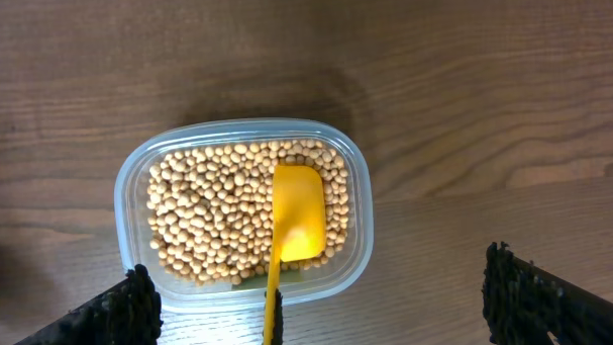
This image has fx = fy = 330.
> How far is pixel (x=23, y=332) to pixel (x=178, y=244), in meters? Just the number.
0.179
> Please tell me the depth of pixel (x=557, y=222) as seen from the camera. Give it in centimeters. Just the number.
31.6
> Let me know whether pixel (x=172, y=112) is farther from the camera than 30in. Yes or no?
no
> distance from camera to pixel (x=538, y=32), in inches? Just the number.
11.8
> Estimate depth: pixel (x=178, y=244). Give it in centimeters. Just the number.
22.1
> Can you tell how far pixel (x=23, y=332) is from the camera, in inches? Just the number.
10.8
